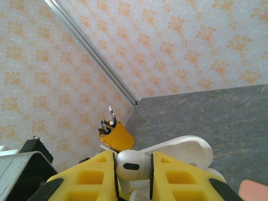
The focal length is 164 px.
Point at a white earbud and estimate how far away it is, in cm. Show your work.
Position in the image: (129, 161)
Opposite edges: (133, 149), (133, 180)
Size in pixels = 180 - 149 = 31 px
Physical size ≈ 1.5 cm
Depth = focal length * physical size / size in pixels = 164 * 1.5 / 31 = 7.9 cm
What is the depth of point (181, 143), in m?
0.100
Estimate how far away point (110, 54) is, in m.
0.775
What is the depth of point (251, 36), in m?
0.432
